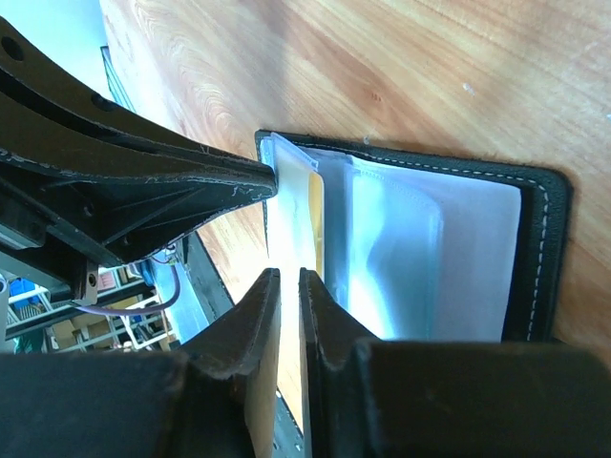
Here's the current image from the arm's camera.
distance from camera to the spot at pixel [599, 253] (cm) = 8.6
farther item, the spot at pixel [563, 241] vs the spot at pixel [367, 218] = spot at pixel [367, 218]
the spot at pixel [534, 143] depth estimate (cm) = 9.1
estimated depth of the spot at pixel [279, 258] (cm) = 21.2
the spot at pixel [279, 258] distance from the spot at pixel [367, 218] (cm) = 8.2
3D dist the spot at pixel [579, 154] to the spot at pixel [599, 253] (cm) = 2.1
depth of the spot at pixel [519, 24] (cm) = 8.6
